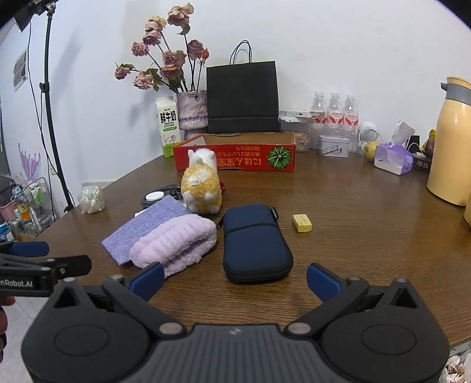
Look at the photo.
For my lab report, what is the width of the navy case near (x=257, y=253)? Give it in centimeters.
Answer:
7.0 centimeters.
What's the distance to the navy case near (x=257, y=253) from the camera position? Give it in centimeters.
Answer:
22.5 centimeters.
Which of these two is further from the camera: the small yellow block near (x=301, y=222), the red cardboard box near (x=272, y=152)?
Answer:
The red cardboard box.
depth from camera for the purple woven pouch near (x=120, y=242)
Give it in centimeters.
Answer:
28.5 centimeters.
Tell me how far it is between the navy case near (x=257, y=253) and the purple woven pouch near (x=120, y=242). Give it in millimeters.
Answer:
201 millimeters.
